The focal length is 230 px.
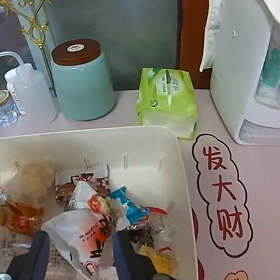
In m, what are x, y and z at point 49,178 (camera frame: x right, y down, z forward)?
(-0.131, 0.055, 0.304)

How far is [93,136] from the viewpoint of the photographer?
295 millimetres

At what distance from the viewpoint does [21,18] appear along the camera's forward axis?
352 millimetres

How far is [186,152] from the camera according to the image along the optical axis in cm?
38.2

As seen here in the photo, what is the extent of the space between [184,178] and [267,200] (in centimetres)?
19.6

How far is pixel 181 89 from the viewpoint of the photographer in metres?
0.378

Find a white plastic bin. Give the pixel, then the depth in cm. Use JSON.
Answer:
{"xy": [159, 161], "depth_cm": 33.8}

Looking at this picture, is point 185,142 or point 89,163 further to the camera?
point 185,142

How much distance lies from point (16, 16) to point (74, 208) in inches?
15.06

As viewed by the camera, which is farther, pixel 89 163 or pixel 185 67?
pixel 185 67

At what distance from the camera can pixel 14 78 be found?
1.225 ft

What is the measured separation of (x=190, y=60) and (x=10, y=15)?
1.256 ft

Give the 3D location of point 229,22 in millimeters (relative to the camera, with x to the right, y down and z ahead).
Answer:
(156, -192, 309)

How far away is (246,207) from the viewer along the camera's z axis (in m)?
0.318

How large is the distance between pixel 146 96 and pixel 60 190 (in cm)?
21.6

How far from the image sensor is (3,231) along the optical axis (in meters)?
0.225

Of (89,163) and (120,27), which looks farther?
(120,27)

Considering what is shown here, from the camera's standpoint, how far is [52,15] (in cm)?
36.8
